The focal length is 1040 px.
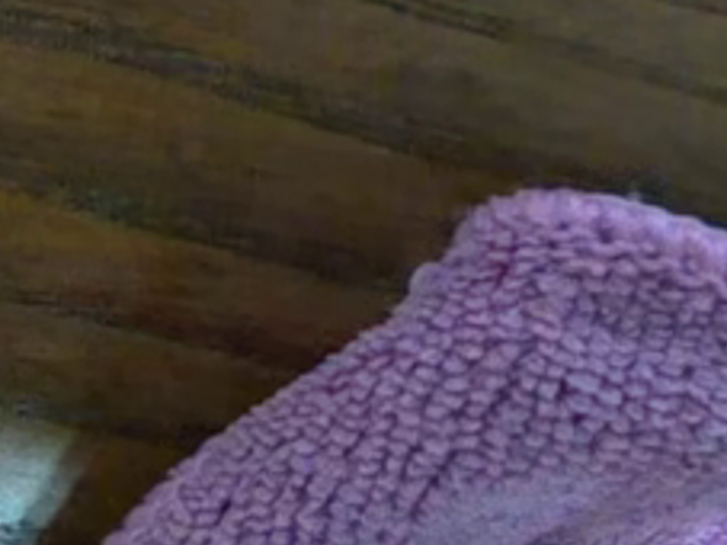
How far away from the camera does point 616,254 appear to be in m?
0.092

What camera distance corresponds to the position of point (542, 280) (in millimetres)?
92

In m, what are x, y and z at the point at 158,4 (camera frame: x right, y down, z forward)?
(-0.017, -0.022, 0.083)

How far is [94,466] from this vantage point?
0.094m

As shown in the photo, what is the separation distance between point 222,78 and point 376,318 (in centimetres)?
2.6

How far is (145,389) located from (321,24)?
0.117 feet

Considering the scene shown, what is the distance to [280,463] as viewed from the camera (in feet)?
0.299

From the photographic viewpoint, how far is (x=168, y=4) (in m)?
0.083

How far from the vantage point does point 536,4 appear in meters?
0.092

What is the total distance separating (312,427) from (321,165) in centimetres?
2.3

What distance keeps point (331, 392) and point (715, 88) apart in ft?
0.142

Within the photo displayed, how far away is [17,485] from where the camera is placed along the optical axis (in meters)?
0.093

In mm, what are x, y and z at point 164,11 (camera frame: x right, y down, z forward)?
(-16, -21, 83)

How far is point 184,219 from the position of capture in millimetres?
89
